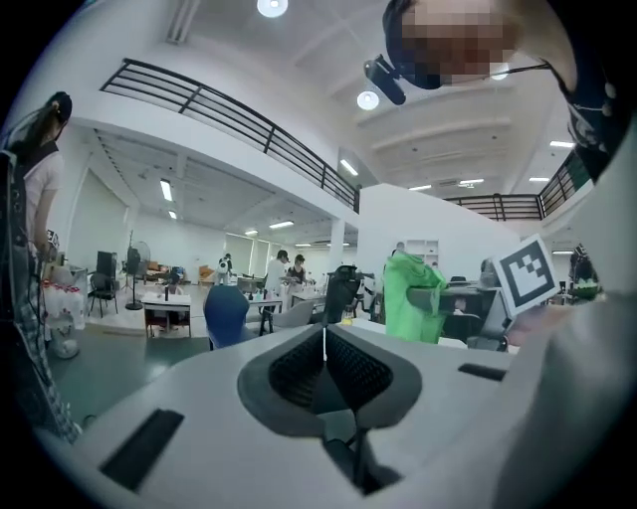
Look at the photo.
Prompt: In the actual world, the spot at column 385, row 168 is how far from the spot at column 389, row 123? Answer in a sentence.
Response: Between the spot at column 385, row 168 and the spot at column 389, row 123, the distance is 2.38 m.

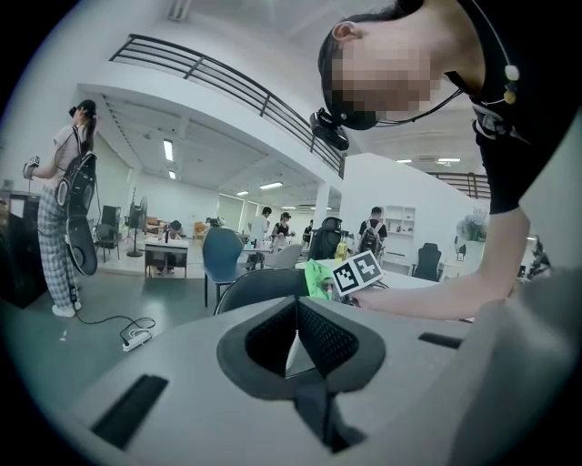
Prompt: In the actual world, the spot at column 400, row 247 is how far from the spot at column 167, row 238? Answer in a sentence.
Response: Between the spot at column 400, row 247 and the spot at column 167, row 238, the distance is 4.23 m.

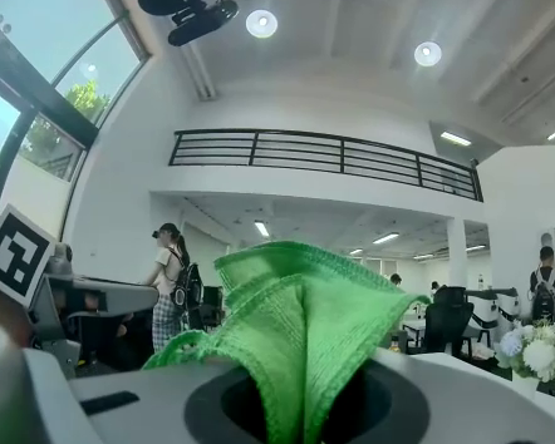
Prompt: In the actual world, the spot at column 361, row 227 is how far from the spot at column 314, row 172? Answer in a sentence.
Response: Between the spot at column 361, row 227 and the spot at column 314, row 172, the distance is 2.33 m.

